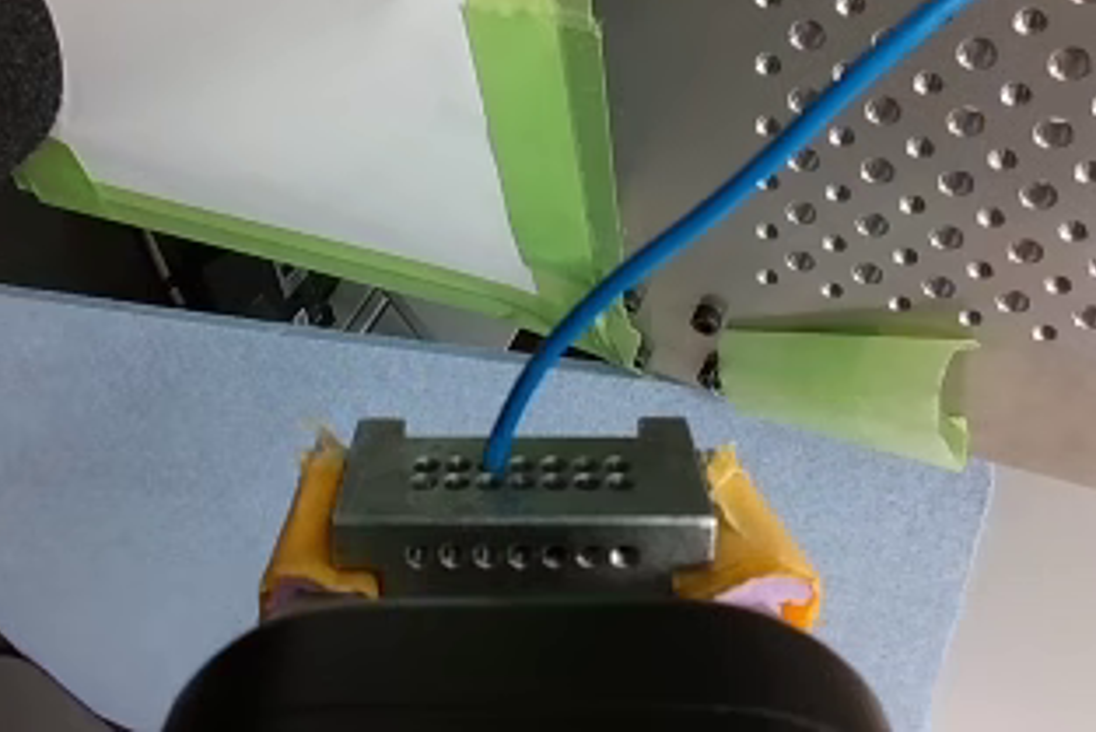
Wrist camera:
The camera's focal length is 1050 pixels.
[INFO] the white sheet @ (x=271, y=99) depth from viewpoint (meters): 0.392
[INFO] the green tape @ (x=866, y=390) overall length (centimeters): 7.6
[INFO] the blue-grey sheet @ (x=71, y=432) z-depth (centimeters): 55.6
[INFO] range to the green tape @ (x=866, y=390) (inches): 13.4
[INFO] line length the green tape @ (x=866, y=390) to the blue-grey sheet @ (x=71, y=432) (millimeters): 407
